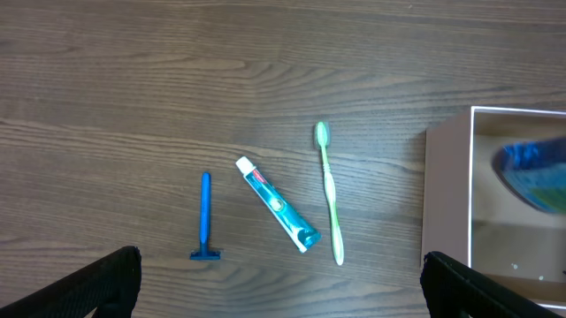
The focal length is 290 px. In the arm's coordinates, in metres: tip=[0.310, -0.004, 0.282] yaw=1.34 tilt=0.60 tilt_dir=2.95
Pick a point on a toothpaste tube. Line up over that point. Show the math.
Toothpaste tube: pixel (303, 234)
Spot straight below the gripper: (289, 217)
Error right in the image ≈ 0.018 m
Error up in the image ≈ -0.021 m
Image right, in the arm's axes = (cos(yaw), sin(yaw)) = (cos(1.34), sin(1.34)) = (0.229, 0.973)
Image up, in the arm's axes = (-sin(yaw), cos(yaw)) = (-0.973, 0.229)
Move = error right * image right + error up * image up = 0.018 * (0.229, 0.973) + (-0.021) * (-0.973, 0.229) = (0.025, 0.013) m
Target = tip + move = (0.310, -0.004) + (0.025, 0.013) = (0.335, 0.009) m
Distance to move = sqrt(0.025^2 + 0.013^2) = 0.028 m
Already lined up (within 0.02 m)? 0.028 >= 0.02, so no
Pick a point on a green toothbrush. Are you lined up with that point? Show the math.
Green toothbrush: pixel (321, 128)
Spot straight below the gripper: (289, 217)
Error right in the image ≈ 0.041 m
Error up in the image ≈ 0.114 m
Image right, in the arm's axes = (cos(yaw), sin(yaw)) = (cos(1.34), sin(1.34)) = (0.229, 0.973)
Image up, in the arm's axes = (-sin(yaw), cos(yaw)) = (-0.973, 0.229)
Move = error right * image right + error up * image up = 0.041 * (0.229, 0.973) + 0.114 * (-0.973, 0.229) = (-0.102, 0.066) m
Target = tip + move = (0.310, -0.004) + (-0.102, 0.066) = (0.208, 0.062) m
Distance to move = sqrt((-0.102)^2 + 0.066^2) = 0.121 m
Lined up (within 0.02 m)? 0.121 >= 0.02, so no
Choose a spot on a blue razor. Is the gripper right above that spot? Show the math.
Blue razor: pixel (203, 254)
Spot straight below the gripper: (289, 217)
Error right in the image ≈ -0.111 m
Error up in the image ≈ -0.049 m
Image right, in the arm's axes = (cos(yaw), sin(yaw)) = (cos(1.34), sin(1.34)) = (0.229, 0.973)
Image up, in the arm's axes = (-sin(yaw), cos(yaw)) = (-0.973, 0.229)
Move = error right * image right + error up * image up = -0.111 * (0.229, 0.973) + (-0.049) * (-0.973, 0.229) = (0.022, -0.119) m
Target = tip + move = (0.310, -0.004) + (0.022, -0.119) = (0.332, -0.123) m
Distance to move = sqrt(0.022^2 + (-0.119)^2) = 0.121 m
Lined up (within 0.02 m)? 0.121 >= 0.02, so no
